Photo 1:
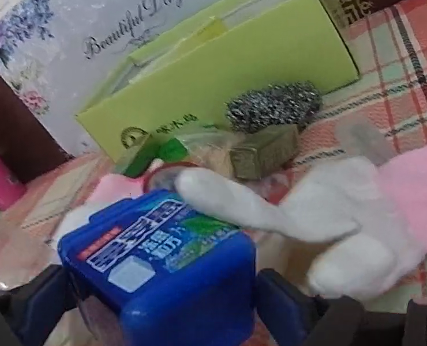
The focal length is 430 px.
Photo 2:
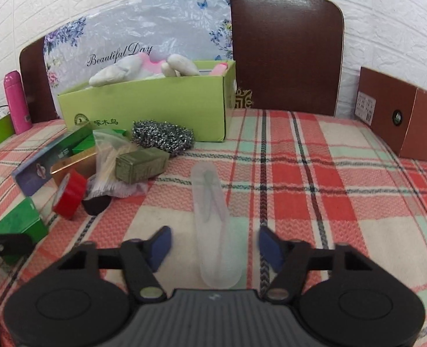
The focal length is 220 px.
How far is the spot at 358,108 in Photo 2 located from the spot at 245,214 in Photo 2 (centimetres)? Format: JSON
{"value_cm": 35.2}
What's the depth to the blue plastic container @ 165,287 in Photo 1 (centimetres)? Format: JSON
{"value_cm": 11.3}
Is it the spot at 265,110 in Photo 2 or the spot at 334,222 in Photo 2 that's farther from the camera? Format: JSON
{"value": "spot at 265,110 in Photo 2"}
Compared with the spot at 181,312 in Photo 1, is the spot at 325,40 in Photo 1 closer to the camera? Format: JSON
{"value": false}
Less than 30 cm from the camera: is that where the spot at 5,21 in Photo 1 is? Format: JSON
{"value": false}
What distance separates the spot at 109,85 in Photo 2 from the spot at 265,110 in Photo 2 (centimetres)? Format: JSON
{"value_cm": 26.8}
